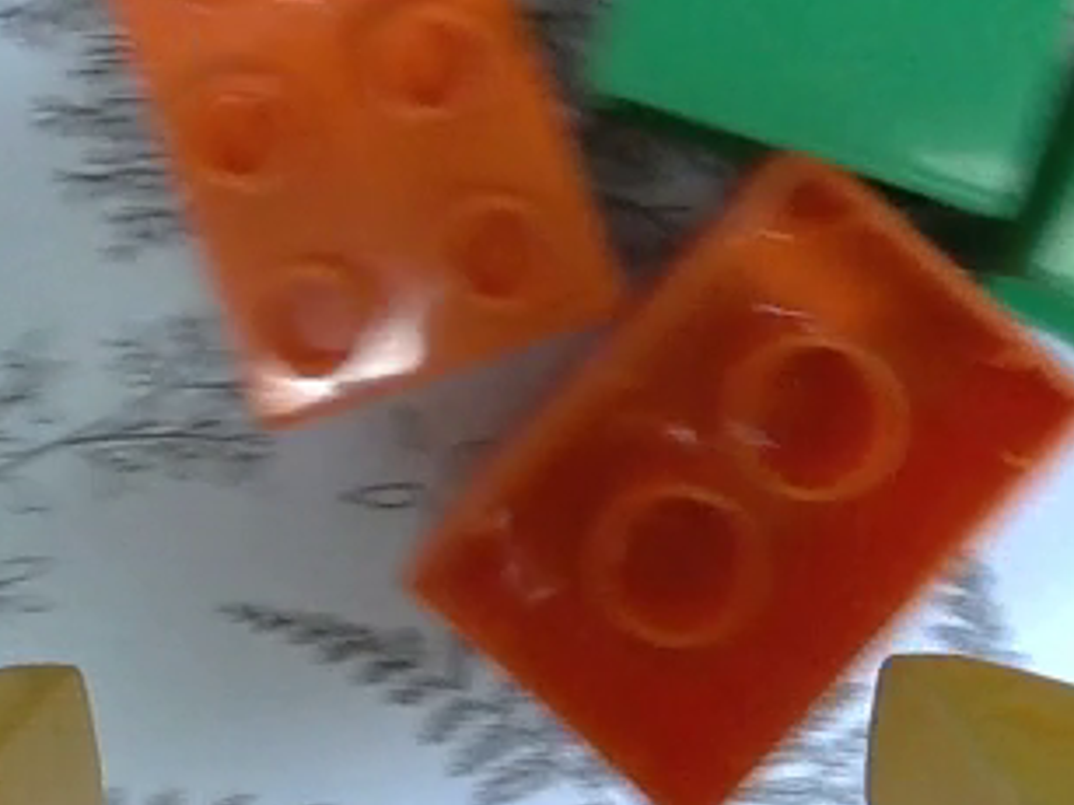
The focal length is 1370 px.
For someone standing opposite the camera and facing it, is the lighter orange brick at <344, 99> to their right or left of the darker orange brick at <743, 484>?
Right.
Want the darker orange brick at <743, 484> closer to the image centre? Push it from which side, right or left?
Right.
